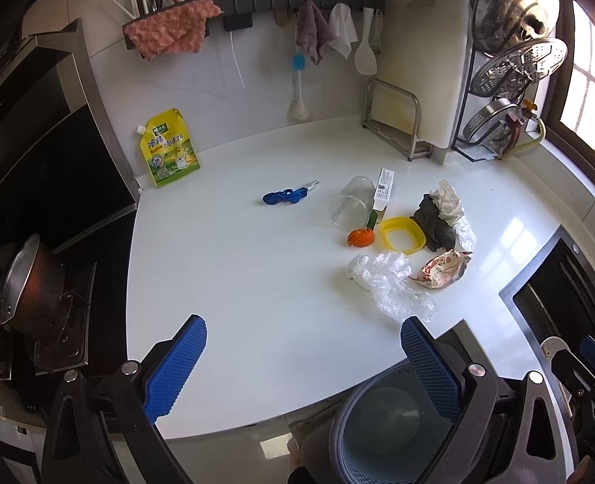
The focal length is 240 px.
Query: Tell me how far into the scene the surface at column 201, row 407 sits, measured from the camera. Measure in inches. Number only.
Result: 9.2
Query: Quick one: depth of the surface at column 339, row 419 (inches)? Number only.
Result: 10.6
Query: For this image, determine the depth of the surface at column 223, row 87. Measure in inches. Number only.
Result: 18.6
Query: The surface at column 229, row 198 is how far from the camera (inches)? Number only.
Result: 18.9
Query: What is the depth value of the surface at column 278, row 449 (inches)? Number only.
Result: 26.6
Query: What's nearer the camera in this picture, the surface at column 196, row 140 or the surface at column 423, row 240?
Result: surface at column 423, row 240
